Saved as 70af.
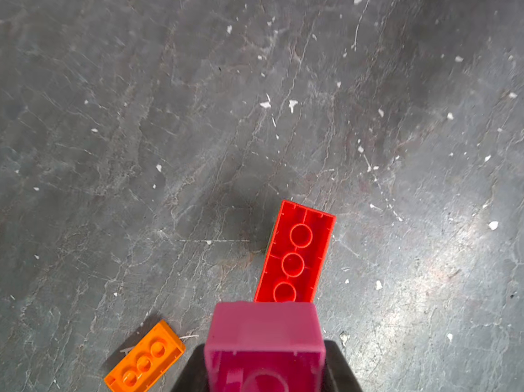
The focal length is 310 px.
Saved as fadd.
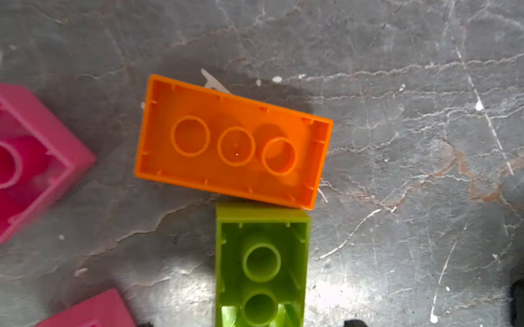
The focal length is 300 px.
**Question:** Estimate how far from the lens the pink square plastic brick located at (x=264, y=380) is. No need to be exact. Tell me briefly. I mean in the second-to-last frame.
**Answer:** About 8 cm.

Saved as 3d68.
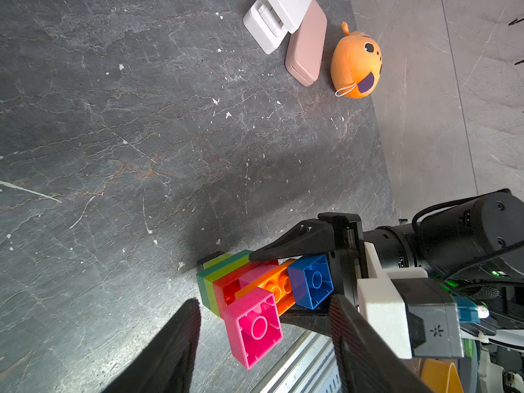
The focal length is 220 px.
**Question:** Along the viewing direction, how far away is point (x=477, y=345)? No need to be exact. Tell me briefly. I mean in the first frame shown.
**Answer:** Looks like 26 cm.

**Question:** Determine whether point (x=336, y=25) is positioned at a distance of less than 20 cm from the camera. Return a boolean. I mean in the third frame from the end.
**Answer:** false

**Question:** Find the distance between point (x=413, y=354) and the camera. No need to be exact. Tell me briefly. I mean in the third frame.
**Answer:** Its depth is about 11 cm.

